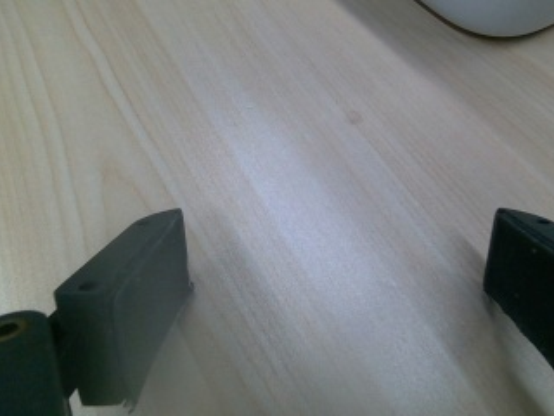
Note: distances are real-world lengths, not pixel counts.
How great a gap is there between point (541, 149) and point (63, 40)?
0.607 ft

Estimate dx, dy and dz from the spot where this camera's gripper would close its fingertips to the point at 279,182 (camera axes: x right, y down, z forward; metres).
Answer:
(-0.016, -0.014, 0.006)

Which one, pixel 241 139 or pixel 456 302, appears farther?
pixel 241 139

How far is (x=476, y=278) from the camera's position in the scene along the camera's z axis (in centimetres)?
9.8

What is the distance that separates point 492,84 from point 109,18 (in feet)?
0.515

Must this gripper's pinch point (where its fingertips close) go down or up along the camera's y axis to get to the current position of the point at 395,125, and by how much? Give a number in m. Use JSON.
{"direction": "up", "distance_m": 0.034}

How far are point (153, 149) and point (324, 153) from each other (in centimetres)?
5.7

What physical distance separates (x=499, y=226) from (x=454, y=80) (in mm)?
77

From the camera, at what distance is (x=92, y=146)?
131mm

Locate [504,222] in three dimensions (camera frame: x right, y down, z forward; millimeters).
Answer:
(48, 3, 76)

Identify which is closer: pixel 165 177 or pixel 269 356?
pixel 269 356

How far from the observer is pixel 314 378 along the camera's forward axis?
3.54 inches

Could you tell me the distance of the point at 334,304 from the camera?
0.098 meters

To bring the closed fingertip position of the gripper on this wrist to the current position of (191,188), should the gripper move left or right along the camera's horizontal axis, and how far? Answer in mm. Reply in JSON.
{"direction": "left", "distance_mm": 43}

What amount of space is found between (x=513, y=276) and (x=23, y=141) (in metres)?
0.153

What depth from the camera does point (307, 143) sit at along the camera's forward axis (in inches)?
4.89

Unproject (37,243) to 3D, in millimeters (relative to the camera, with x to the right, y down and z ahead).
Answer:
(-70, 10, 115)

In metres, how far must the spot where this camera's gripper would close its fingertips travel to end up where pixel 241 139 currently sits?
0.044

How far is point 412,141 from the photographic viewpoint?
12.2 centimetres

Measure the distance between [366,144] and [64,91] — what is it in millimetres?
112

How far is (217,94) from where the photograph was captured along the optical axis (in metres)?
0.138

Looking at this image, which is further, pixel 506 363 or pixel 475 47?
pixel 475 47

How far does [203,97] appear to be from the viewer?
0.138m

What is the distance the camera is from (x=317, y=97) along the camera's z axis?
0.134m

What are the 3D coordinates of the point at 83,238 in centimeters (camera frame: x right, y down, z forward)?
(-5.6, 0.9, 11.4)
